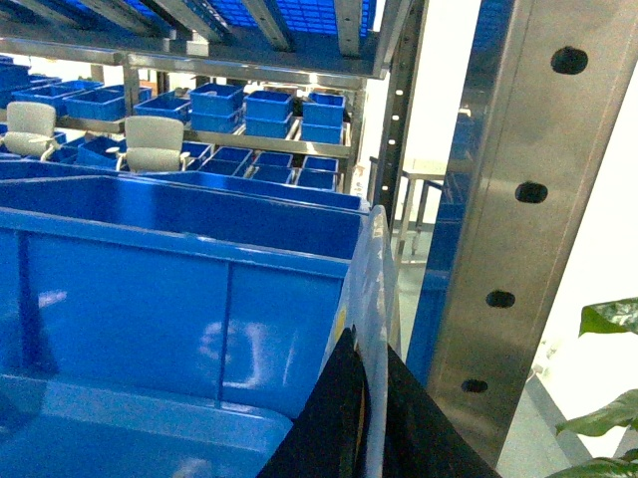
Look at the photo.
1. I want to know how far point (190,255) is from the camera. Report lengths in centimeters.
34.9 cm
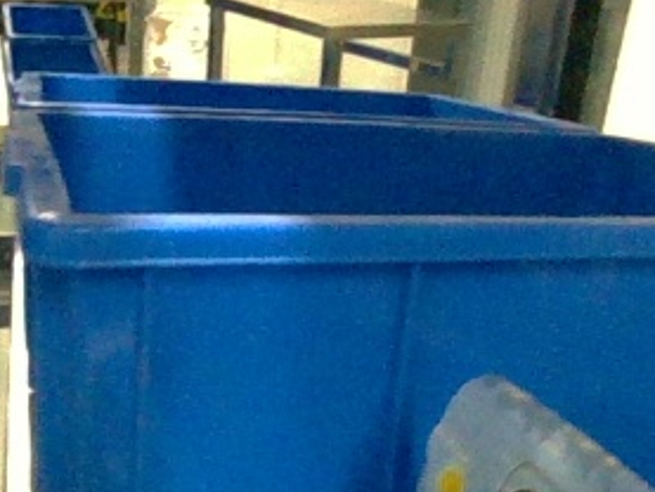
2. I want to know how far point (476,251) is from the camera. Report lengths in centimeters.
35.6 cm
